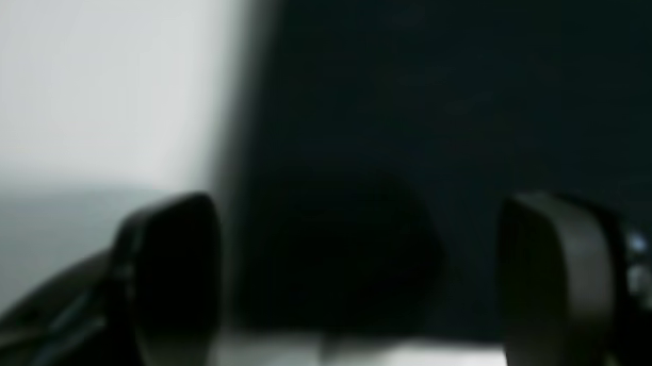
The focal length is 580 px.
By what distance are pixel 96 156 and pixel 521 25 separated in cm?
10.1

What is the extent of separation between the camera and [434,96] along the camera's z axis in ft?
0.444

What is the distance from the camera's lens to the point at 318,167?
0.418 feet

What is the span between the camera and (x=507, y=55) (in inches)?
5.53

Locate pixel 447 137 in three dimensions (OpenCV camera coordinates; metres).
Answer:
(0.029, -0.010, 0.135)

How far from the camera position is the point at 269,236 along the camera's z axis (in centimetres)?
12.3

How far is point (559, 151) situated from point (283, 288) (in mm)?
75

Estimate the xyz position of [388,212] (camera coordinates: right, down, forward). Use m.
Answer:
(0.014, 0.007, 0.129)

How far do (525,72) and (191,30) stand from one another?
0.078 metres

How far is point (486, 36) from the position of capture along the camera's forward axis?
0.459 ft

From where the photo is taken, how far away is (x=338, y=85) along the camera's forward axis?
0.131m

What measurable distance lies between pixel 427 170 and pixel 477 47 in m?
0.033

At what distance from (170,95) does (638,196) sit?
115 millimetres

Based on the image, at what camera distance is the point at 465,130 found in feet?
0.445

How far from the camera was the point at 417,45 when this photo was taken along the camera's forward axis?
0.446 ft

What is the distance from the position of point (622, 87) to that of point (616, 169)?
2.1 cm

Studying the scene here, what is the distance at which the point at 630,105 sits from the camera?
14.6 cm

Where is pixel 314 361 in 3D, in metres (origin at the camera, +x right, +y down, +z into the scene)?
(-0.002, 0.038, 0.121)
